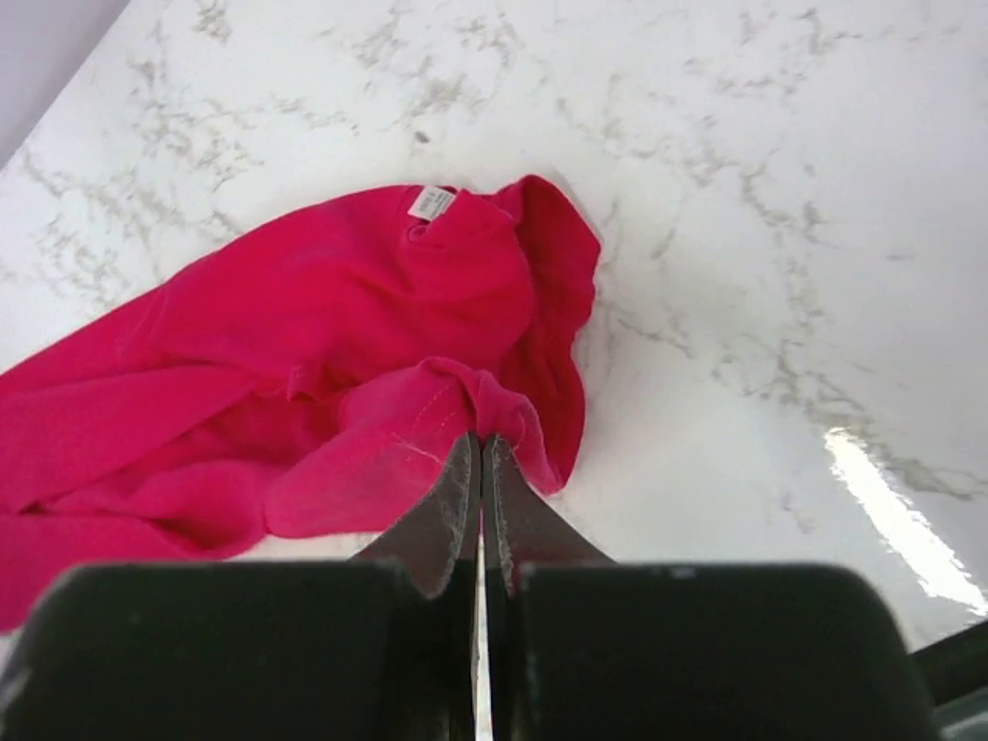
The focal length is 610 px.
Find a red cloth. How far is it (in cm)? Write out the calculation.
Location: (289, 389)
Endpoints: (248, 233), (323, 533)
Size in pixels = sqrt((323 - 248)**2 + (533 - 233)**2) = 309 px
Real size ~ 19.5 cm
Distance from the camera = focal length * real size / size in pixels = 610 * 19.5 / 309 = 38.5 cm
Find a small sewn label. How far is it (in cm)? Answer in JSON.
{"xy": [434, 199], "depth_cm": 33.6}
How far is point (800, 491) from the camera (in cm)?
26.1
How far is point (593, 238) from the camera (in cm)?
31.3
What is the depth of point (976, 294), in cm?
24.1
